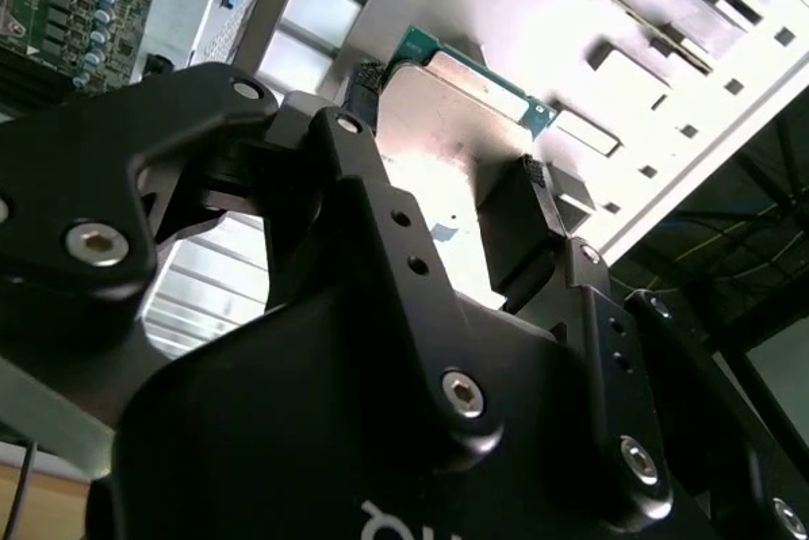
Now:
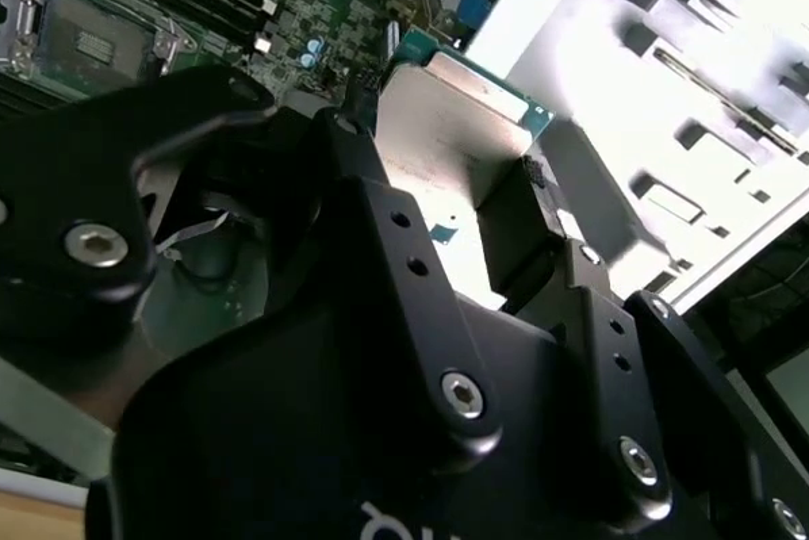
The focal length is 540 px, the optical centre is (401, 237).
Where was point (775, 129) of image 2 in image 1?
[686, 44]
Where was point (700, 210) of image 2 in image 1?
[617, 142]
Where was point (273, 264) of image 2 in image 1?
on the gripper
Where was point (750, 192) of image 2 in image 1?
[677, 127]
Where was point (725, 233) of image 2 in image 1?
[653, 173]
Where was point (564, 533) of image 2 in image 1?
on the gripper
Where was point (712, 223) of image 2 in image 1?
[638, 163]
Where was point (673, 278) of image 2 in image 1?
[586, 215]
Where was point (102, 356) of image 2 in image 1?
on the gripper
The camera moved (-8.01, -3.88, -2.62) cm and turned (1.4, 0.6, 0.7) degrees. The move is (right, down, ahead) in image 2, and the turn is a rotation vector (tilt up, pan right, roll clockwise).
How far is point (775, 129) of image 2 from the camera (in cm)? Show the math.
Match in image 1: (686, 44)
Lens distortion: small
Without the rotation = (686, 44) rotated by (-1.4, -0.6, -0.7) degrees = (674, 56)
Shift in x = 674 − 775 = -101 px
Pixels from centre = 674 − 401 = 273 px
Depth = (focal length × move right − pixels from centre × move ahead) / shift = (540 × (-8.01) − 273 × (-2.62)) / (-101) = (-4325.4 − (-715.26)) / (-101) = -3610.14 / (-101) = 35.7 cm
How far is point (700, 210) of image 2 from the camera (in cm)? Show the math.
Match in image 1: (617, 142)
Lens distortion: small
Without the rotation = (617, 142) rotated by (-1.4, -0.6, -0.7) degrees = (609, 153)
Shift in x = 609 − 700 = -91 px
Pixels from centre = 609 − 401 = 208 px
Depth = (focal length × move right − pixels from centre × move ahead) / shift = (540 × (-8.01) − 208 × (-2.62)) / (-91) = (-4325.4 − (-544.96)) / (-91) = -3780.44 / (-91) = 41.5 cm
